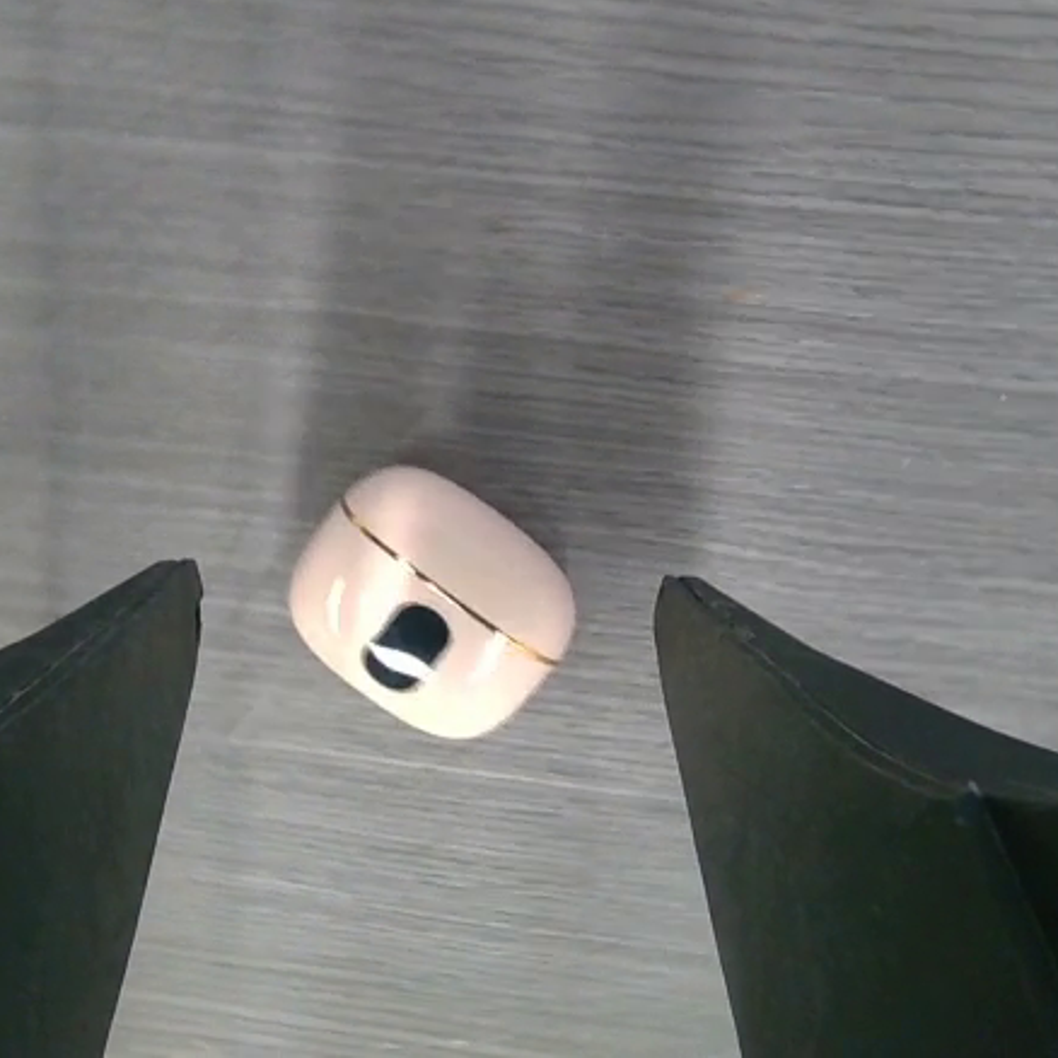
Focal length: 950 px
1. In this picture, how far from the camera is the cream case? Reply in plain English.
The camera is 0.18 meters from the cream case.
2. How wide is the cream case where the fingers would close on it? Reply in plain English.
Approximately 0.05 meters.
